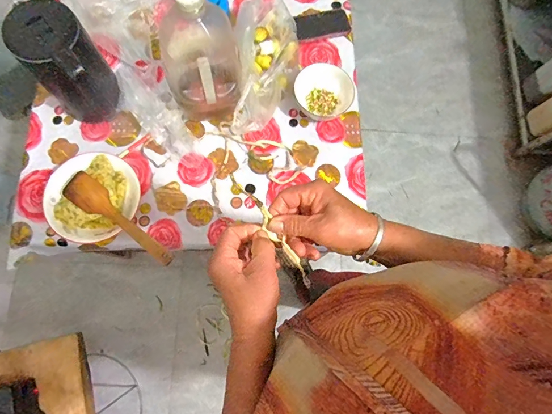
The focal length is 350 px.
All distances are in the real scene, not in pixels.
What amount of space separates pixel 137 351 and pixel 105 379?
12.7 centimetres

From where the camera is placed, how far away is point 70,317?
1.214 m

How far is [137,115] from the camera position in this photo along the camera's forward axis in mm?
787

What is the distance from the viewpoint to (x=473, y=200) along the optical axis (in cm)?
134.1

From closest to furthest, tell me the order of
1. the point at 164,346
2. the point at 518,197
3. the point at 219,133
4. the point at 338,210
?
the point at 338,210, the point at 219,133, the point at 164,346, the point at 518,197

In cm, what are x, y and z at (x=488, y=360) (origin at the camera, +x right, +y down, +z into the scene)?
(13.6, 9.9, 22.8)

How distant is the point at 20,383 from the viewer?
848 mm

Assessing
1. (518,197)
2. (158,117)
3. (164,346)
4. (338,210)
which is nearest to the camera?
(338,210)

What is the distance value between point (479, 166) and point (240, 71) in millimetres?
1074

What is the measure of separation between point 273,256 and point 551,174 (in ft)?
4.183

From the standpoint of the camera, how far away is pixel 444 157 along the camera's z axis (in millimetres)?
1387

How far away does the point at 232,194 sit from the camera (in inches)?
31.66

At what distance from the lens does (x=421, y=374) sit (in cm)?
23.9

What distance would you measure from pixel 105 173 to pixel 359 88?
106.5 centimetres

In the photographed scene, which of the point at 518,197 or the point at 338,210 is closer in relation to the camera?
the point at 338,210

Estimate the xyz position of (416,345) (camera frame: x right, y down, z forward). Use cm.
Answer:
(9.7, 9.5, 24.4)

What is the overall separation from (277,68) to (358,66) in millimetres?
703

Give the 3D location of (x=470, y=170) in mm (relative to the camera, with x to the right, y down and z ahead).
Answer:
(753, -143, 1375)

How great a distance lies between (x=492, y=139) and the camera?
1.400m

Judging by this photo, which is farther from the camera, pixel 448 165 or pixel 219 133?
pixel 448 165

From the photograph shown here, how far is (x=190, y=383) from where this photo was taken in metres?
1.190

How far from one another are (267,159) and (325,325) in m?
0.559

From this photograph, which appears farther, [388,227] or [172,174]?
[172,174]
